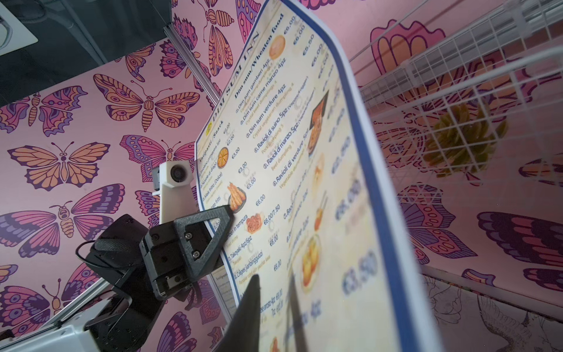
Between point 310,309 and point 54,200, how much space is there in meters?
0.854

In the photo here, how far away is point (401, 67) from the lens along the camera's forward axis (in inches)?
9.71

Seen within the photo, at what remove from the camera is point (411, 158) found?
35.2cm

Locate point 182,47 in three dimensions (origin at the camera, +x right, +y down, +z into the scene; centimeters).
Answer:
(-35.2, -43.5, 74.1)

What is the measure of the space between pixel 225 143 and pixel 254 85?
6.5 cm

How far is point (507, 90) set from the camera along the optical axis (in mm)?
223

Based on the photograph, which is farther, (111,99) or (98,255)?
(111,99)

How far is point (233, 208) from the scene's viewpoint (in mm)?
198

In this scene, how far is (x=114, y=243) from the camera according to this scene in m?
0.251

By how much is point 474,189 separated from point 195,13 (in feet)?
2.518

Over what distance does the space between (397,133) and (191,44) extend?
73.5 cm

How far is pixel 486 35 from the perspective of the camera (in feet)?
0.604

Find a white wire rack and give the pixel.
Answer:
(451, 69)

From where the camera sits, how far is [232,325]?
0.213 feet

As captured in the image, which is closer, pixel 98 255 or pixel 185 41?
pixel 98 255

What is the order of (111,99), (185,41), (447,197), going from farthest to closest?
(185,41) → (111,99) → (447,197)

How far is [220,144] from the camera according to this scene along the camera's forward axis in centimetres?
22.3

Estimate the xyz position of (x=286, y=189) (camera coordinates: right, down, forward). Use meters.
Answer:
(0.007, 0.012, 0.148)
